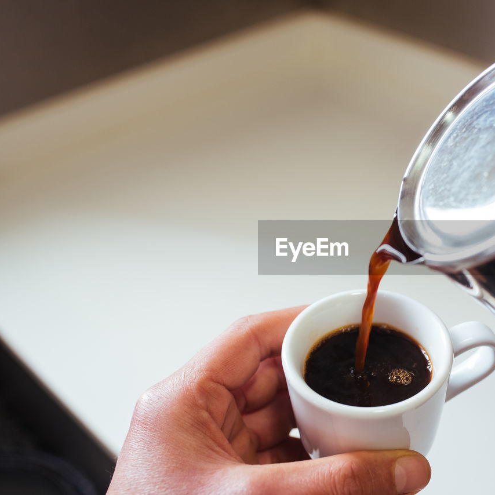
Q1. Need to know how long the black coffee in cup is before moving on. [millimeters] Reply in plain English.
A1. It measures roughly 50 mm.

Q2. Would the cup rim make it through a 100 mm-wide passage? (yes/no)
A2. Yes

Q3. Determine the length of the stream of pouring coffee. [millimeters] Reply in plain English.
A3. It measures roughly 61 mm.

